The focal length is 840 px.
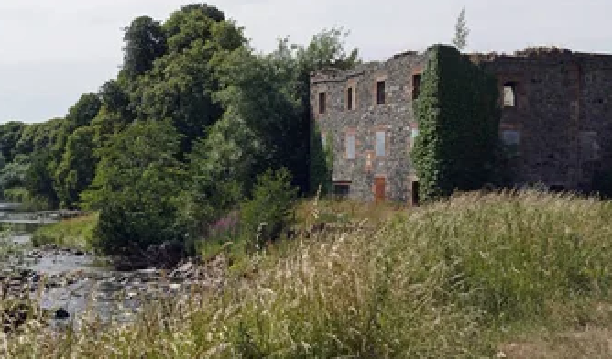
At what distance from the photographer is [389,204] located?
31.9m

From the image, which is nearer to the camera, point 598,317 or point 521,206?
point 598,317

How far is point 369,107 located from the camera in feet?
115

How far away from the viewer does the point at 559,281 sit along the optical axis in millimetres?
10961

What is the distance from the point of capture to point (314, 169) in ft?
130

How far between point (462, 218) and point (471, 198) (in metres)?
3.58

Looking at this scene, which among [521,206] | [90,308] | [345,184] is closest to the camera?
[90,308]

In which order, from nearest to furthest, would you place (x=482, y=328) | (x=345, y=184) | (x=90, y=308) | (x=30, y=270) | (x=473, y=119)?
1. (x=90, y=308)
2. (x=482, y=328)
3. (x=30, y=270)
4. (x=473, y=119)
5. (x=345, y=184)

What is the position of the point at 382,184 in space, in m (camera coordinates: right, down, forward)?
(3.04, 0.18, 33.92)

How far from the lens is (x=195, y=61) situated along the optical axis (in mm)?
49225

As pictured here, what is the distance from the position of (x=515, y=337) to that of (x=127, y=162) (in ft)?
93.1

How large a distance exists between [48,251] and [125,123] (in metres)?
21.6

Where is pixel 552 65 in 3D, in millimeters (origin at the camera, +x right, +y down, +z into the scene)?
(9075, -4224, 31222)

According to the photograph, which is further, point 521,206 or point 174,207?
point 174,207

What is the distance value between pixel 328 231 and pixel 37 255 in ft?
81.4

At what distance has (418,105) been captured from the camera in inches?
1228

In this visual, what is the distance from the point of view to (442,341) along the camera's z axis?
24.7ft

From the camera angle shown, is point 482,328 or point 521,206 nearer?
point 482,328

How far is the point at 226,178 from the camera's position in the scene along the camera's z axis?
37.8m

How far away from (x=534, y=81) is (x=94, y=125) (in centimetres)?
3786

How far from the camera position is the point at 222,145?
126 ft

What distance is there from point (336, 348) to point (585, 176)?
26.7m

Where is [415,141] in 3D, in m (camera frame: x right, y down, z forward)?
(4.04, -1.40, 31.35)
